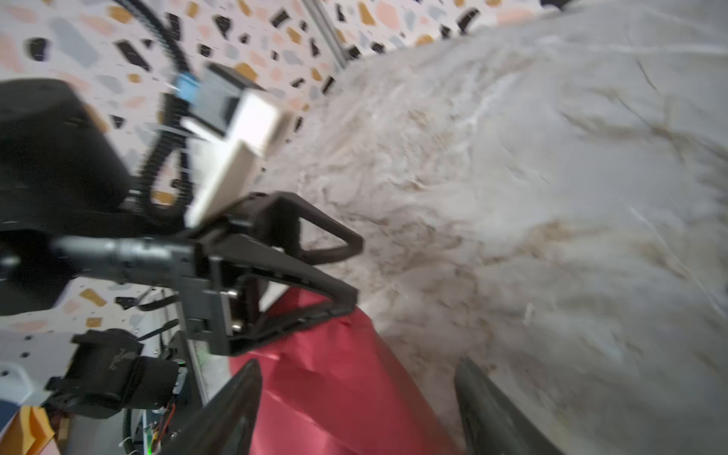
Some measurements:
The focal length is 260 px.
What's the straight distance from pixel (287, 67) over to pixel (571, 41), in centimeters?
61.1 centimeters
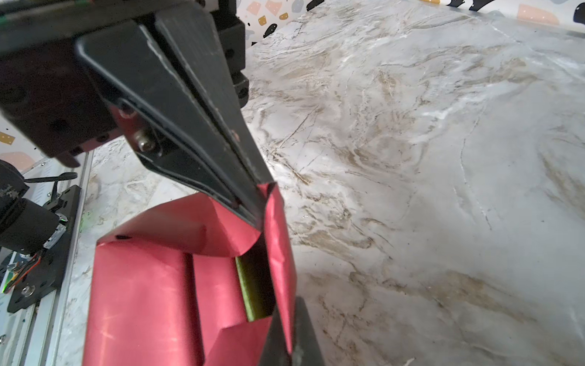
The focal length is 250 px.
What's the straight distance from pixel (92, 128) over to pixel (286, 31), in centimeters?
57.0 centimeters
